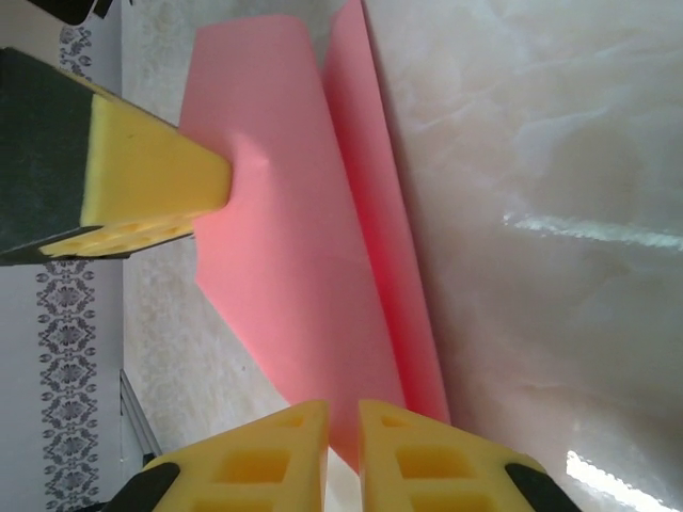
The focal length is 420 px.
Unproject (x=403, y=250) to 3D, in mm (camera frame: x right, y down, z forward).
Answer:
(20, -3, 136)

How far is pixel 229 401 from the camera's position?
10.88 inches

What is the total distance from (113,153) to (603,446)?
12.8 centimetres

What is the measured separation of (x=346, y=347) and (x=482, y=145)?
0.218 feet

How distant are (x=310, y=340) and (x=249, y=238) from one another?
3.3cm

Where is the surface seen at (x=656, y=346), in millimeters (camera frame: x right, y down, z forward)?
(64, 17, 85)

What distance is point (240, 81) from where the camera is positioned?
12.9 cm

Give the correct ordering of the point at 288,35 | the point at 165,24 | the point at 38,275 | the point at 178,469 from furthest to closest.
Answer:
the point at 38,275 → the point at 165,24 → the point at 288,35 → the point at 178,469

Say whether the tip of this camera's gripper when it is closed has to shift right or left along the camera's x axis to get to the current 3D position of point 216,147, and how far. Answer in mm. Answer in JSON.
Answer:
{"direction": "left", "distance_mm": 37}

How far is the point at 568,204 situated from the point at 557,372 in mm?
41

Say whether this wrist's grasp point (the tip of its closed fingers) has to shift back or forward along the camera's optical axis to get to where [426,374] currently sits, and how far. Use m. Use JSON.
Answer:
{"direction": "forward", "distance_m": 0.032}

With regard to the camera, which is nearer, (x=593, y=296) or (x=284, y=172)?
(x=593, y=296)

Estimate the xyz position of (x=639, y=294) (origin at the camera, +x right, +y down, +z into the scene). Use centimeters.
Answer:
(6.2, 0.7, 8.7)

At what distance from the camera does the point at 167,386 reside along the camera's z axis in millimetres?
407

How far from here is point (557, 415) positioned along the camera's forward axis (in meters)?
0.101

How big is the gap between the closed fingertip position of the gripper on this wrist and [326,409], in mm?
11

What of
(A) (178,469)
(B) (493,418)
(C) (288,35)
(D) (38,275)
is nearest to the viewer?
(A) (178,469)

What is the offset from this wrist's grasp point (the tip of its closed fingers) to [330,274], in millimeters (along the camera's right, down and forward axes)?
(-4, -32, 20)

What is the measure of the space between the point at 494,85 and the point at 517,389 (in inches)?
3.20

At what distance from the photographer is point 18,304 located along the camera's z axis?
55.2cm

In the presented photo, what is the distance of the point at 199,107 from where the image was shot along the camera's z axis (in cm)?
13.0

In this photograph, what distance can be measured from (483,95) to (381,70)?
0.151 ft

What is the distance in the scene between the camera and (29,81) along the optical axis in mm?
92

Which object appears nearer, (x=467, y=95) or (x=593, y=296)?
(x=593, y=296)

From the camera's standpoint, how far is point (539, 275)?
0.104 metres

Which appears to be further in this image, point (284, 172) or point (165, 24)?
point (165, 24)

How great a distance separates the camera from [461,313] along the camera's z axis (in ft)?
0.405
